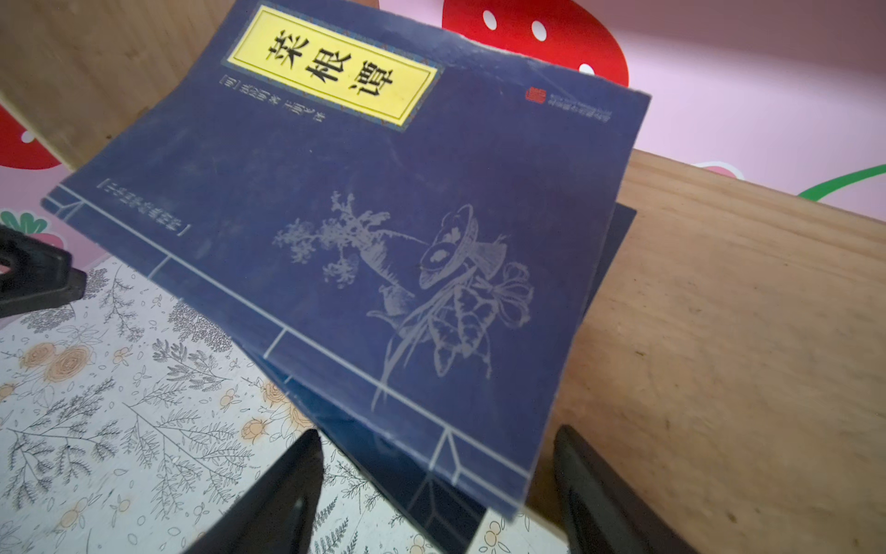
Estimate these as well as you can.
[request] Is the yellow label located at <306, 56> left or right of the gripper, and by how much? Round it.
[reply] 6 cm to the left
[request] How much left-right adjustment before the fingers are lined up with the navy book located at <364, 187>? Round it.
[reply] 3 cm to the left
[request] Tell me whether the jaws would still fall short of the navy book located at <364, 187> once pushed 9.8 cm along their axis.
[reply] No
[request] How far forward, along the gripper's axis, is the yellow label from the tips of the jaws? Round it.
[reply] 9 cm
[request] How far above or below the gripper's pointing line is the yellow label in the wrist camera image? Round it.
[reply] 11 cm up
[request] On the wrist camera, does the arm need to shift up or down to be pointed dead at the navy book located at <364, 187>?
[reply] Up
